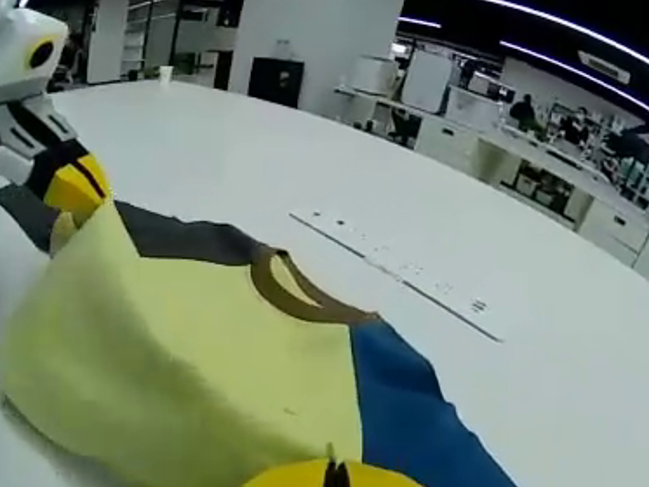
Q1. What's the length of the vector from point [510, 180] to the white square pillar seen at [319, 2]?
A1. 303.1cm

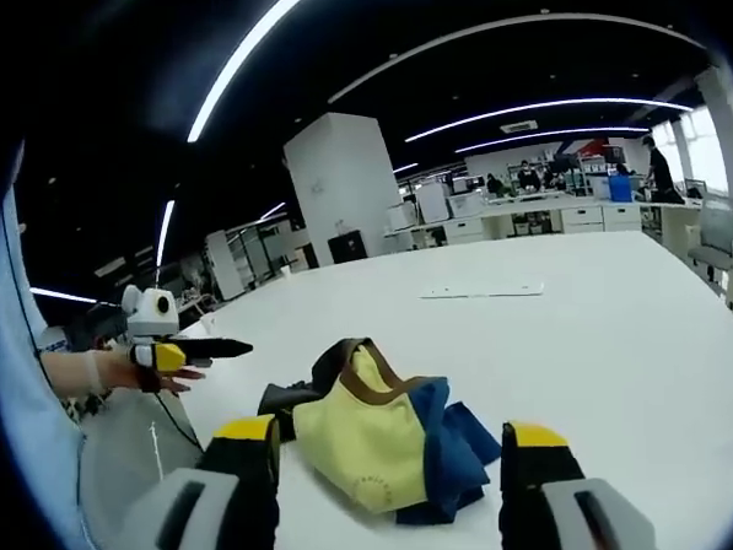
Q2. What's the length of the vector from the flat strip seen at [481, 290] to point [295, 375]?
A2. 43.3cm

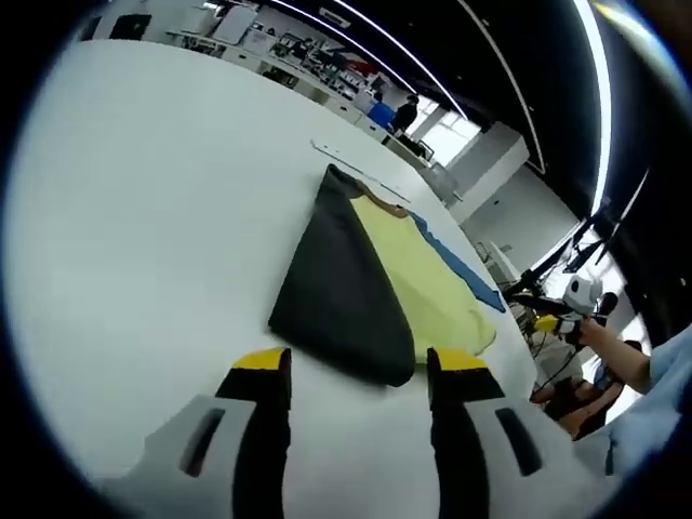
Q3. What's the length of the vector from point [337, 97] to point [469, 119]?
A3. 452.1cm

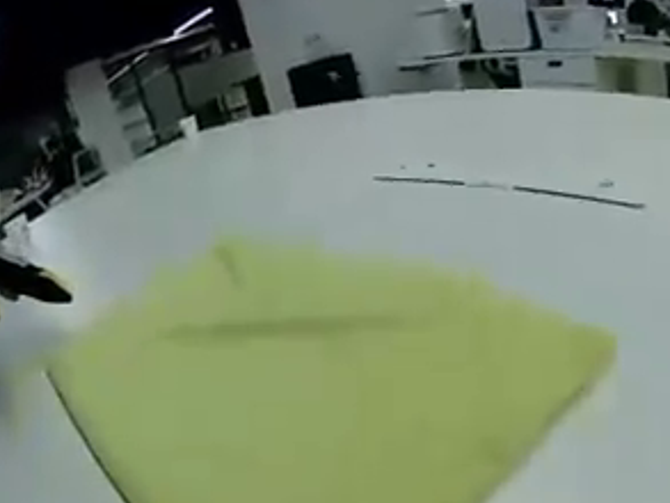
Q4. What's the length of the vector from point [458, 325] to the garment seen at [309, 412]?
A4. 9.0cm

